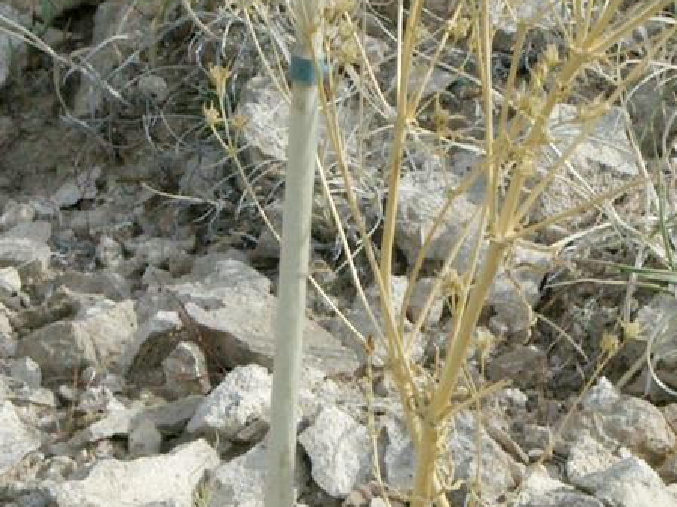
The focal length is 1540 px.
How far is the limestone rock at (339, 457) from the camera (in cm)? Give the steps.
Edges: (334, 405), (334, 499)
True size ≈ 15.6 cm
Size in the image = 499 - 405 = 94 px
Distance = focal length · true size / size in the image = 1540 · 15.6 / 94 = 255.6 cm
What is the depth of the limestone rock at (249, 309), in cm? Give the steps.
Edges: (199, 261), (338, 377)
True size ≈ 33.5 cm
Size in the image = √((338 - 199)² + (377 - 261)²) = 181 px
Distance = focal length · true size / size in the image = 1540 · 33.5 / 181 = 285.0 cm
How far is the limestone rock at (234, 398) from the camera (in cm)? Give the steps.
Edges: (188, 424), (269, 424)
True size ≈ 14.1 cm
Size in the image = 269 - 188 = 81 px
Distance = focal length · true size / size in the image = 1540 · 14.1 / 81 = 268.1 cm
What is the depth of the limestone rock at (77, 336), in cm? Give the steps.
Edges: (20, 355), (134, 303)
True size ≈ 23.4 cm
Size in the image = √((134 - 20)² + (355 - 303)²) = 125 px
Distance = focal length · true size / size in the image = 1540 · 23.4 / 125 = 288.3 cm
